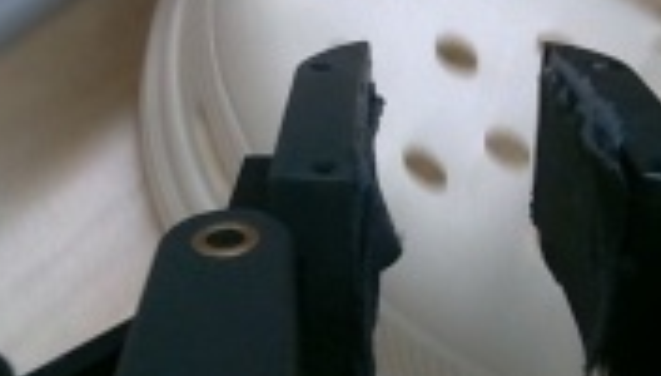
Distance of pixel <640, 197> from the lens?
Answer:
7.5 cm.
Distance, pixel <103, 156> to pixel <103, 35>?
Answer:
3.3 cm.
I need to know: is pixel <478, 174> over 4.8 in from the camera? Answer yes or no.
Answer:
Yes.
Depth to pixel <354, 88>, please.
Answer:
9.4 cm.
